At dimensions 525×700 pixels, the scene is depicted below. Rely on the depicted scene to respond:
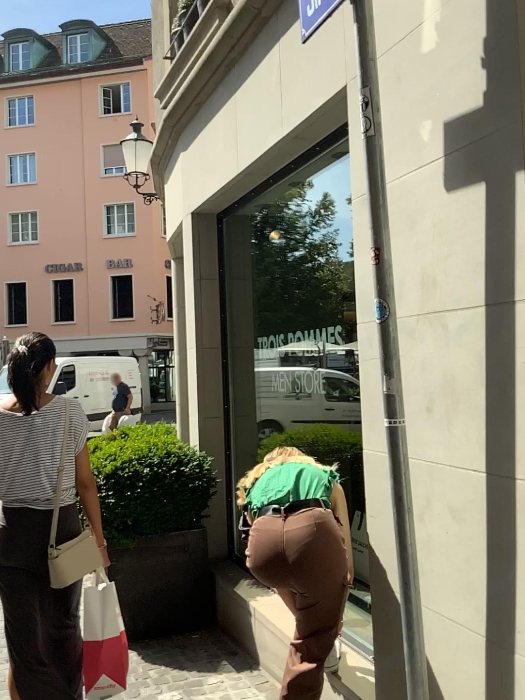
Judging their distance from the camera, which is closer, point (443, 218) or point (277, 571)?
point (443, 218)

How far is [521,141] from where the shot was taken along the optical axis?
2.02 m

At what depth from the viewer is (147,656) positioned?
429cm

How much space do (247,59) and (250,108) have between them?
0.25m

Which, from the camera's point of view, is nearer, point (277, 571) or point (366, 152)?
point (366, 152)

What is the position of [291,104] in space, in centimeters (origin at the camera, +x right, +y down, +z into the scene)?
(13, -109, 345)

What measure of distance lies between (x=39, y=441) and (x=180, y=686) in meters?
1.51

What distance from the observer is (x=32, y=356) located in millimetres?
3100

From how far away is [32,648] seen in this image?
3047 mm

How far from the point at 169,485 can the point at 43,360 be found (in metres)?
1.77

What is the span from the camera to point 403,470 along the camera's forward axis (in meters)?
2.60

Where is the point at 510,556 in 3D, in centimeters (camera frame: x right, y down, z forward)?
(65, 54, 210)

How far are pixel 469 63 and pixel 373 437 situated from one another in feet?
3.97

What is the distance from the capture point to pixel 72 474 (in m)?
3.16

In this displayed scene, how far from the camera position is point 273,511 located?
283 cm

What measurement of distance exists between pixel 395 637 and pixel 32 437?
1539mm

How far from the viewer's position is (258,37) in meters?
3.76

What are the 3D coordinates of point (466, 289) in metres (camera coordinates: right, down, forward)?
(0.58, -0.17, 2.24)

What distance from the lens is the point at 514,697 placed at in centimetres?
211

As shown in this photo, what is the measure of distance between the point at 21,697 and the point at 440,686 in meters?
1.59
